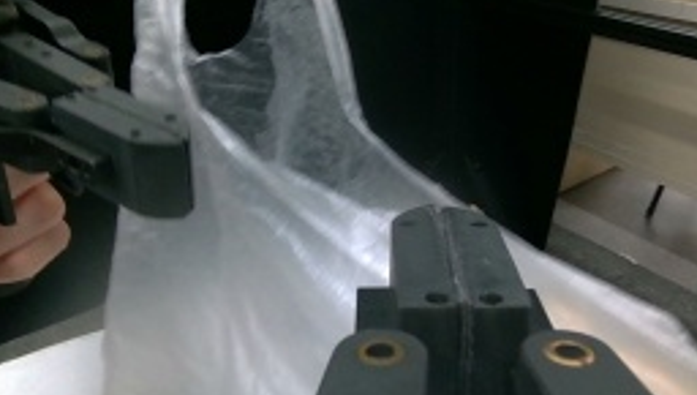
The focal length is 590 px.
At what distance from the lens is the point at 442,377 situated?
79 millimetres

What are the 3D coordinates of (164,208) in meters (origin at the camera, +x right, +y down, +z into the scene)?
(-0.052, 0.003, 0.174)

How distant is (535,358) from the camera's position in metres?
0.068

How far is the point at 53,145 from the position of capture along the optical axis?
0.166 m

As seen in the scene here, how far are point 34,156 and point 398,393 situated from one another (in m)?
0.145

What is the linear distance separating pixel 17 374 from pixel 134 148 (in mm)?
447

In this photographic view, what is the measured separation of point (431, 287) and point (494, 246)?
17 mm

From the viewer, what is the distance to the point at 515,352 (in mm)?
78

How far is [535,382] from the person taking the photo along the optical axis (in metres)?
0.064

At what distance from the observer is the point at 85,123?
16.3cm

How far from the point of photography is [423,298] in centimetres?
8.2

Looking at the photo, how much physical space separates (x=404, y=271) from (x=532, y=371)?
2.8 cm

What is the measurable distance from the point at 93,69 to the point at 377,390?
158 millimetres

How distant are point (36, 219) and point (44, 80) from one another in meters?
0.065

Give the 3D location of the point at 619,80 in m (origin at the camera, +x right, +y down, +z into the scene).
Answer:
(0.730, -0.315, 1.560)

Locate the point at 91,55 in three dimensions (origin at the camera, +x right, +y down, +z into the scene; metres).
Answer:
(-0.082, -0.045, 0.195)

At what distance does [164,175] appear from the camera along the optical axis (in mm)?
168

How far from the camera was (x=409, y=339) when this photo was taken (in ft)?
0.238
